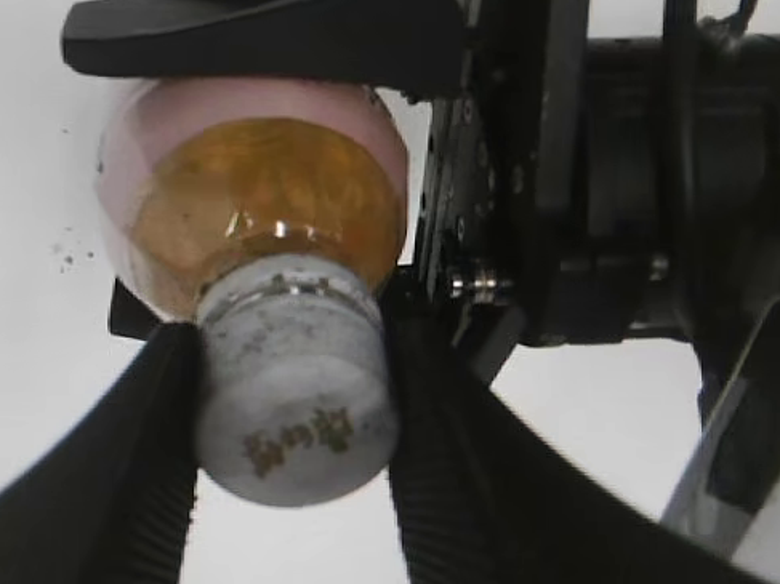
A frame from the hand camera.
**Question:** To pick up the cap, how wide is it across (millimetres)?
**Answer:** 25

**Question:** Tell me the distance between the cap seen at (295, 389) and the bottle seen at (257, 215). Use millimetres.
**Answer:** 35

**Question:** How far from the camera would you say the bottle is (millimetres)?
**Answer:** 126

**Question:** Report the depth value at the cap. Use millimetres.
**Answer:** 100

